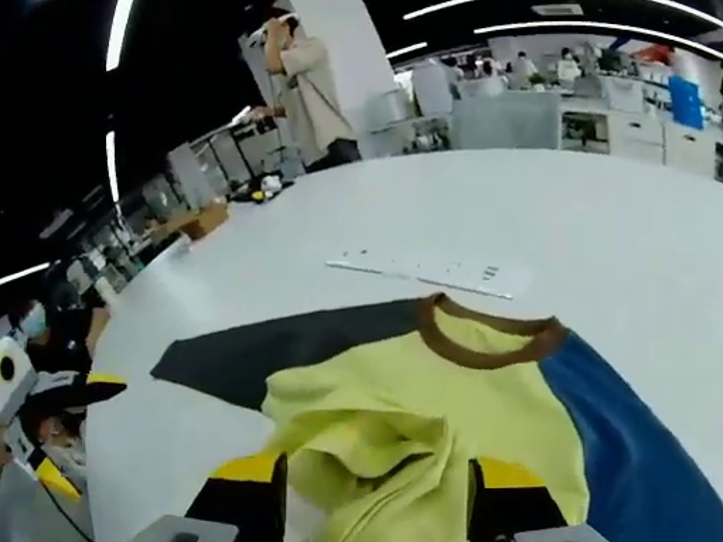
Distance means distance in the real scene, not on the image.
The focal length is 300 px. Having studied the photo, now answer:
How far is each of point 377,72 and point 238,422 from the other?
368.6 centimetres

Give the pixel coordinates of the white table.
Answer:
[638,239]

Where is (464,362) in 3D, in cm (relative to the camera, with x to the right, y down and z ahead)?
(8.5, 7.4, 22.8)

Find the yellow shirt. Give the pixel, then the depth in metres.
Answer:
(419, 445), 0.153 metres

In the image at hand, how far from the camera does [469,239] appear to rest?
0.392 m

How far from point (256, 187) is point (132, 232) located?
15.690 feet

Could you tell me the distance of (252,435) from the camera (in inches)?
9.59

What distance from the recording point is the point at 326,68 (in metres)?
1.171

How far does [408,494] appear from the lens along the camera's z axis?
4.50 inches

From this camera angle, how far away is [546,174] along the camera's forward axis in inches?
19.76

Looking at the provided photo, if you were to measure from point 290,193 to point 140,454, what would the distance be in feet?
3.363

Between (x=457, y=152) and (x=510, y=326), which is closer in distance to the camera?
(x=510, y=326)

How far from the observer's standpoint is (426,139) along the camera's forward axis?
3.136m

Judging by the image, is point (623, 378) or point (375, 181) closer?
point (623, 378)

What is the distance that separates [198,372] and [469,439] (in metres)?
0.362

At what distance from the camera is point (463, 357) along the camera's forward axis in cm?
23.4

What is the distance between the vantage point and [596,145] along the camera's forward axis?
2.440 meters

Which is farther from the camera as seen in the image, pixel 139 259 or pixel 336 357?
pixel 139 259

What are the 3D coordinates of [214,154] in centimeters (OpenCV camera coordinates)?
(-274.9, -229.4, 492.5)
